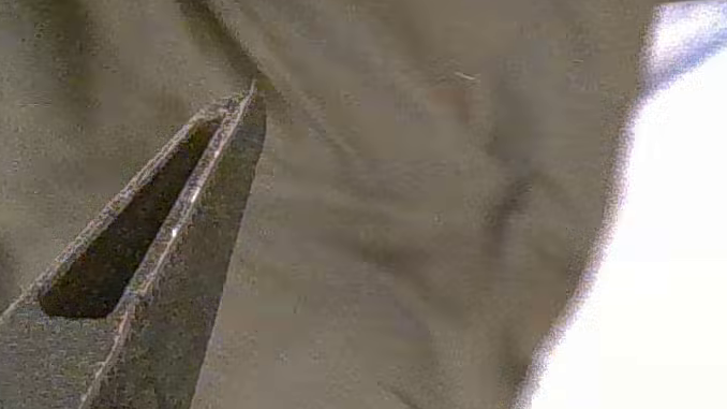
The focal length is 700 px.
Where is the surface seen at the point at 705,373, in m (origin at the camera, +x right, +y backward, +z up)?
(0.118, -0.233, -0.059)

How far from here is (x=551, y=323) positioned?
0.221 m

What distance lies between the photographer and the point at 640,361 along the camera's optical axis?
0.752ft

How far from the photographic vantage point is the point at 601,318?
22.2 centimetres

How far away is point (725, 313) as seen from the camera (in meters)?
0.225

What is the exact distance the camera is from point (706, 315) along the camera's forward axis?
0.224 meters

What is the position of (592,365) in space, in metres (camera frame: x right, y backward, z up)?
(0.076, -0.228, -0.053)

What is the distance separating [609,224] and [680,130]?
1.43 inches

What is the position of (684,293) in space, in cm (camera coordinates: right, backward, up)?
(10.6, -22.1, -3.0)

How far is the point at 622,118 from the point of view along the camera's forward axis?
0.199m

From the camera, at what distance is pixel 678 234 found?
8.41 inches

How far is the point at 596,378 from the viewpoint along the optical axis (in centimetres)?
22.9

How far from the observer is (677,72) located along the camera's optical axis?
0.643ft
